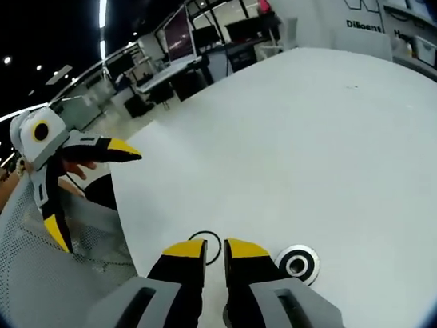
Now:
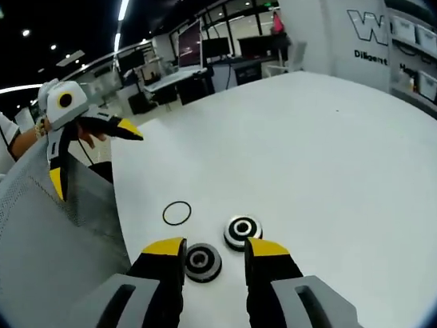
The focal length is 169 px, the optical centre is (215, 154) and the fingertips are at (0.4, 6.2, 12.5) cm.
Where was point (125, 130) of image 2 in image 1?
[118, 151]
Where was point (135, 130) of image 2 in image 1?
[130, 149]
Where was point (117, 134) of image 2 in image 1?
[109, 158]
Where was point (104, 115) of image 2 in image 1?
[88, 140]
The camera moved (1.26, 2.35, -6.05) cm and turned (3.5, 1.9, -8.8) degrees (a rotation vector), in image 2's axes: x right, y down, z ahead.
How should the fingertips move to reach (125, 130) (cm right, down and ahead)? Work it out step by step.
Same point in image 1: (118, 151)
Lens distortion: large, but it has little effect on this depth
With the camera's turn undone = (118, 151) rotated by (-3.5, -1.9, 8.8) degrees = (111, 146)
Shift in y = 146 − 130 = 16 px
Pixels from centre = 146 − 154 = -8 px
Depth = (focal length × move down − pixels from centre × move ahead) / shift = (169 × 2.35 − (-8) × (-6.05)) / 16 = (397.15 − 48.4) / 16 = 348.75 / 16 = 21.8 cm
Right of the camera ≈ -12.9 cm
Down from the camera ≈ -3.4 cm
Offset = (right, down, depth) − fingertips = (-12.9, -3.4, 21.8) − (0.4, 6.2, 12.5) = (-13.3, -9.6, 9.3) cm
If I closed now, would that point be between the fingertips? no
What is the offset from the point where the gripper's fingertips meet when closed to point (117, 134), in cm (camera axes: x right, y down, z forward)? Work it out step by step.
Same point in image 1: (109, 158)
Lens distortion: too large to triangulate
Depth by eye ≈ 23.0 cm
Right of the camera ≈ -15.1 cm
Down from the camera ≈ -3.1 cm
Offset = (right, down, depth) − fingertips = (-15.1, -3.1, 23.0) − (0.4, 6.2, 12.5) = (-15.5, -9.3, 10.5) cm
If I closed now, would that point be between the fingertips? no
